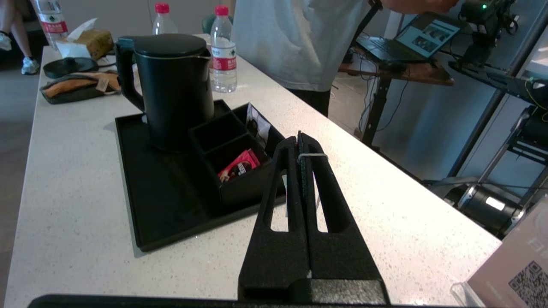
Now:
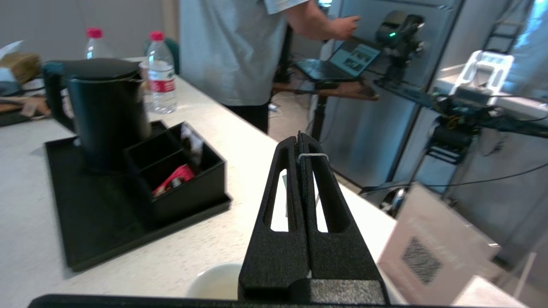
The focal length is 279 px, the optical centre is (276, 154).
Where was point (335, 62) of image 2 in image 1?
[403, 41]
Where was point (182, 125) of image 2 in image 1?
[248, 106]
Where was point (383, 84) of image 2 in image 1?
[460, 67]
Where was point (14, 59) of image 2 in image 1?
[90, 36]
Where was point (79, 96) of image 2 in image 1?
[148, 73]
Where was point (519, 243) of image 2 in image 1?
out of view
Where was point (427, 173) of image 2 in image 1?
[505, 171]
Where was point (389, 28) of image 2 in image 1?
[479, 0]
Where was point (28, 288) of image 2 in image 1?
[104, 262]
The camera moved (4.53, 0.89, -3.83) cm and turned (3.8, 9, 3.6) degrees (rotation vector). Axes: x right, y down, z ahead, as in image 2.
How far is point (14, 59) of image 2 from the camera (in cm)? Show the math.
Match in image 1: (90, 36)
Lens distortion: small
Corrected for the turn = (90, 36) rotated by (-3.8, -9, -3.6) degrees = (17, 58)
Shift in x = 17 - 14 = 3 px, too small to triangulate
Estimated depth ≈ 82.8 cm
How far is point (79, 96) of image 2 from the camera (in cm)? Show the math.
Match in image 1: (148, 73)
Lens distortion: small
Corrected for the turn = (148, 73) rotated by (-3.8, -9, -3.6) degrees = (88, 96)
Shift in x = 88 - 79 = 9 px, too small to triangulate
Estimated depth ≈ 46.2 cm
